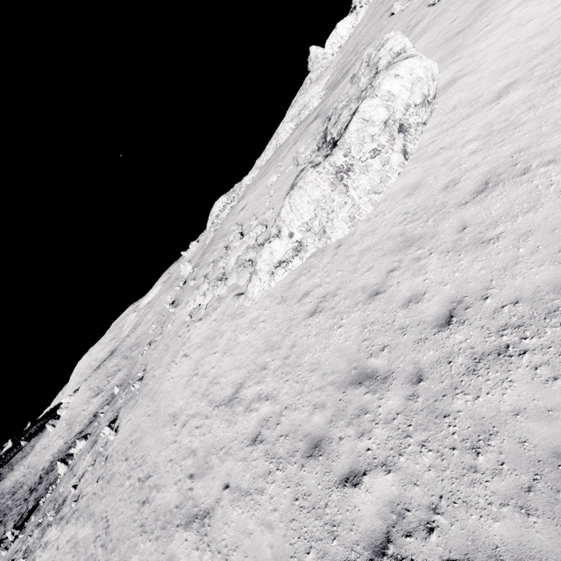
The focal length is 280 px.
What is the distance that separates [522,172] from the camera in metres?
6.94

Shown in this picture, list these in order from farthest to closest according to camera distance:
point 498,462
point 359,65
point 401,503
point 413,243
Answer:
1. point 359,65
2. point 413,243
3. point 401,503
4. point 498,462

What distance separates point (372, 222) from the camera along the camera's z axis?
32.9 ft

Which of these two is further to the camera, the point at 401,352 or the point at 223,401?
the point at 223,401

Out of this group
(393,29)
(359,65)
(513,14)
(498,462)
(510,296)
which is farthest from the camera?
(393,29)

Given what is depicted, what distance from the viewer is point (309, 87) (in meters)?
26.2

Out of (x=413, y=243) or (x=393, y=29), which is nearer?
(x=413, y=243)

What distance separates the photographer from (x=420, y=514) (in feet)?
14.2

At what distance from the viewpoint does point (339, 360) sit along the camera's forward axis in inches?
291

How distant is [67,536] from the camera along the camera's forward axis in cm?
1291

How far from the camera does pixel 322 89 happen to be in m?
23.0

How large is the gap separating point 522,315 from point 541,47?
9.99 metres

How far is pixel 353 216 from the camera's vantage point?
1056cm

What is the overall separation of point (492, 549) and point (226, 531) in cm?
564

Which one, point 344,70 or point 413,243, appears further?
point 344,70

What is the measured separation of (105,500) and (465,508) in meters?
14.4

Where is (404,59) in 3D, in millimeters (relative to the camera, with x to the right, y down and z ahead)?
(4602, -8211, 10406)

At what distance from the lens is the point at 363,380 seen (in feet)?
21.4

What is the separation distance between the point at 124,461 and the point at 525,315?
16077 millimetres

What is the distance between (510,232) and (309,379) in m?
5.91

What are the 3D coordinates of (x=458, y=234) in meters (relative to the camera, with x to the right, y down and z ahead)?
(4.55, -1.17, 7.15)

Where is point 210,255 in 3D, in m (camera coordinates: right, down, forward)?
(-5.37, -1.93, 21.62)

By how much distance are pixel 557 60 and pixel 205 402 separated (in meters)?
16.0
